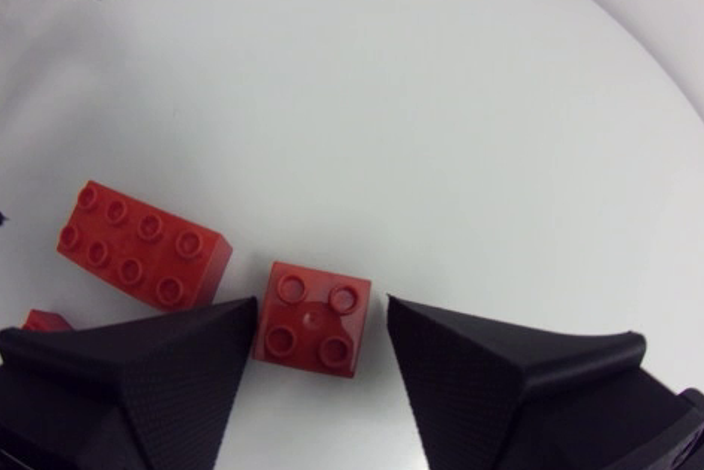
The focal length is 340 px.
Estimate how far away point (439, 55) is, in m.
0.17
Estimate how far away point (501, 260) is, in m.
0.13
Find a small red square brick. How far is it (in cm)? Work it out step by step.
Pixel: (313, 317)
Opposite edges: (261, 310), (362, 330)
Apparent span = sqrt((362 - 261)**2 + (330 - 310)**2) = 103 px
Actual span ~ 3.3 cm
Depth = focal length * actual span / apparent span = 340 * 3.3 / 103 = 10.9 cm
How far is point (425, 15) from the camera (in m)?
0.18
